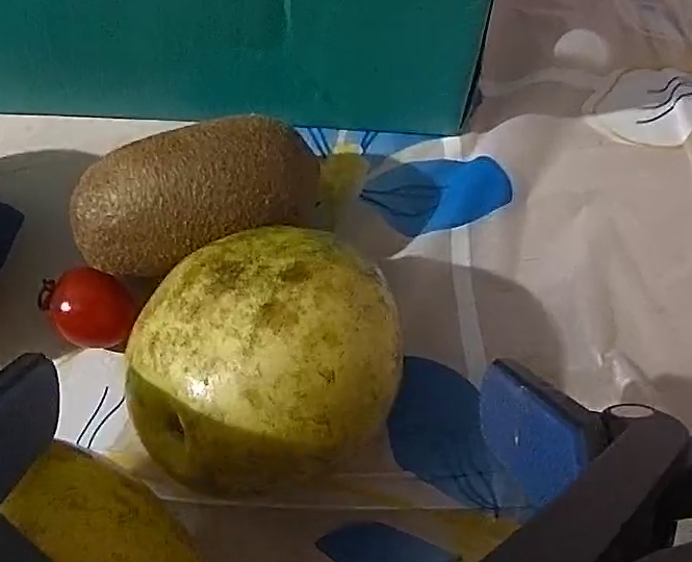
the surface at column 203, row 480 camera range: 15.7 cm
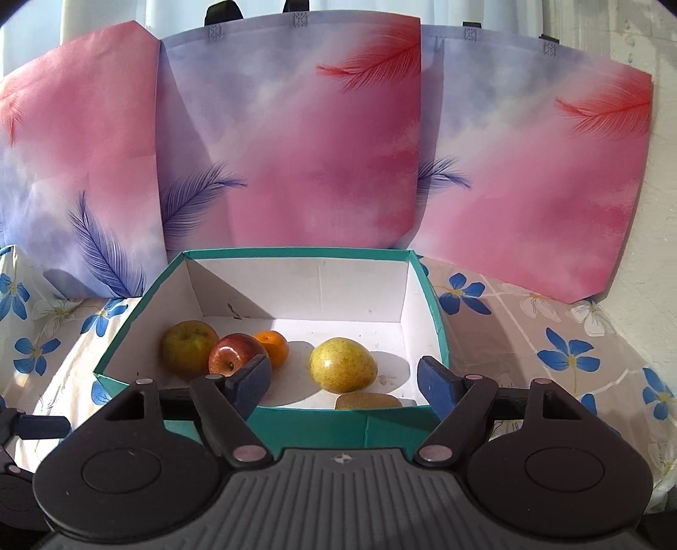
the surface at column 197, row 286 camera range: 38.7 cm
